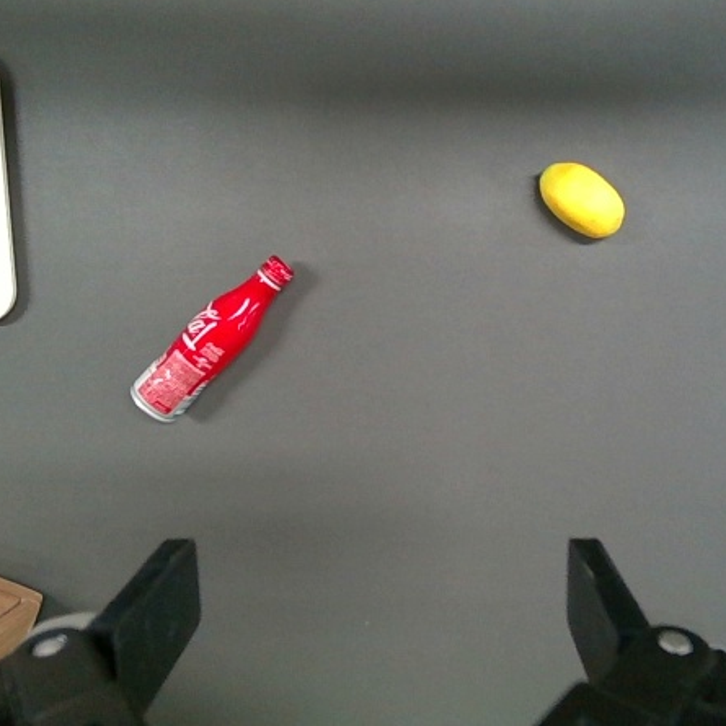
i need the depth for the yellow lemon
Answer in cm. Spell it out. fifty-four centimetres
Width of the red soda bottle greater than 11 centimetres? nope
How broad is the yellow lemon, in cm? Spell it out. five centimetres
